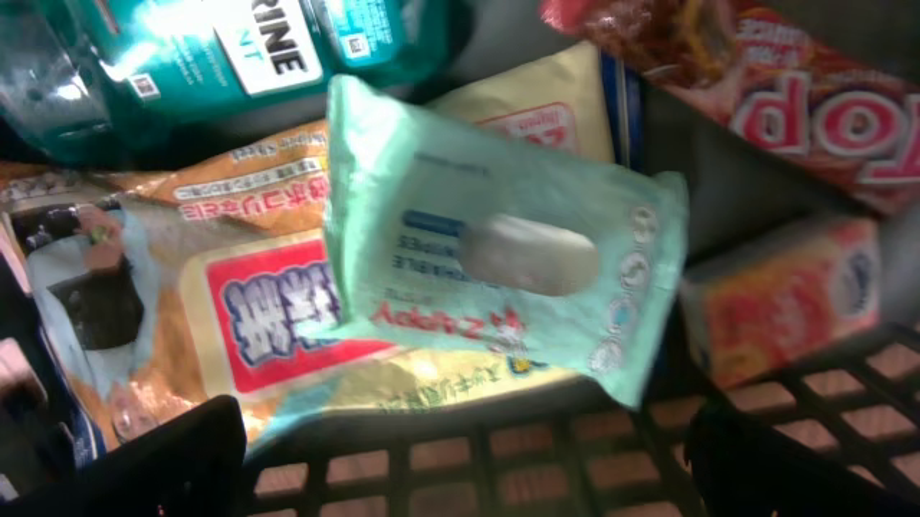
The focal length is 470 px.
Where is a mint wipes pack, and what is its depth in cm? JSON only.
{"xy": [495, 259], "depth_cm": 14.6}
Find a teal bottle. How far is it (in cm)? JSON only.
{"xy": [216, 58], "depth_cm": 13.3}
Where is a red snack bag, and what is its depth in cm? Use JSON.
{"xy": [805, 99], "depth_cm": 16.4}
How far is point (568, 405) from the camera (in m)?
0.212
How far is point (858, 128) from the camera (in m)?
0.167
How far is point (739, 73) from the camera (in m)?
0.160
